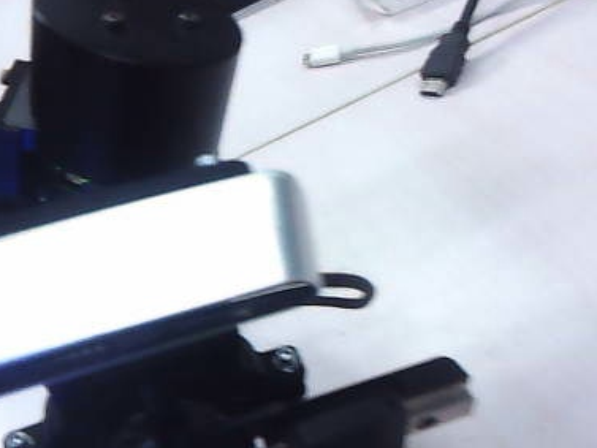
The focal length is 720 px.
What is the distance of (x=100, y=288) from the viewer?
0.383 ft

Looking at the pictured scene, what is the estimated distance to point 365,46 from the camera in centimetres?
46.5

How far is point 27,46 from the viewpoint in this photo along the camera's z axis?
683mm

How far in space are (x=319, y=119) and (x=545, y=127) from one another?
0.131 meters

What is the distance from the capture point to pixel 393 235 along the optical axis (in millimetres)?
337

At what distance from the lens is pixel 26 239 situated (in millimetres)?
116

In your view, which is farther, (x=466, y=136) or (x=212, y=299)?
(x=466, y=136)

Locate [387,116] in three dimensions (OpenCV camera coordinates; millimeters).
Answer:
(49, -60, 409)

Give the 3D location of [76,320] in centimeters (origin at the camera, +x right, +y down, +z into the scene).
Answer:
(-3.6, 1.6, 11.5)

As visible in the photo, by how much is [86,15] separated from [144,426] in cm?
11.1

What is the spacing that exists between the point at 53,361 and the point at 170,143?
9.3 cm

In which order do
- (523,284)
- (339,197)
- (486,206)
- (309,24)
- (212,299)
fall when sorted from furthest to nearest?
1. (309,24)
2. (339,197)
3. (486,206)
4. (523,284)
5. (212,299)

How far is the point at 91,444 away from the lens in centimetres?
18.0

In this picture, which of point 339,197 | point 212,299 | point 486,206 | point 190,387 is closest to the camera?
point 212,299

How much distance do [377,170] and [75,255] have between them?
0.272m

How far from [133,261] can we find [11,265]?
2.0 cm

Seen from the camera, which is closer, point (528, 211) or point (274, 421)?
point (274, 421)

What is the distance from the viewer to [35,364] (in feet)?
0.376

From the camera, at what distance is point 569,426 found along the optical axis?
24.4 centimetres

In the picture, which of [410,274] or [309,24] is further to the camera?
[309,24]

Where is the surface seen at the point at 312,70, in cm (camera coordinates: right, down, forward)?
(0.9, -10.0, 47.4)

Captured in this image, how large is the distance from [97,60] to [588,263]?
0.206 m

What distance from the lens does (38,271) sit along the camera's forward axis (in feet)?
0.379
